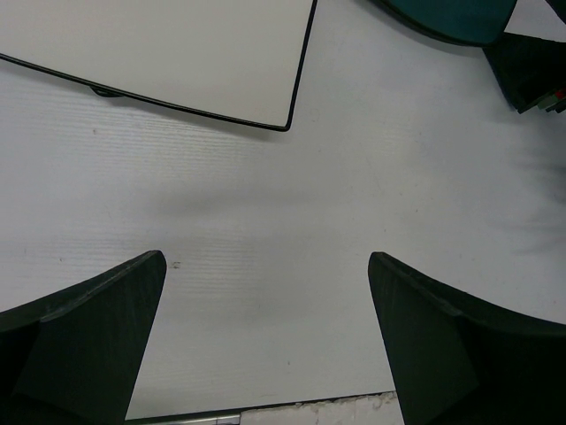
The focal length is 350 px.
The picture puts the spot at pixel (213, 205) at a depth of 286 mm.
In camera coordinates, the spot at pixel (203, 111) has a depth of 238 mm.
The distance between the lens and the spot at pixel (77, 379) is 85 mm.
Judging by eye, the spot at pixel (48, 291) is 263 mm from the camera.
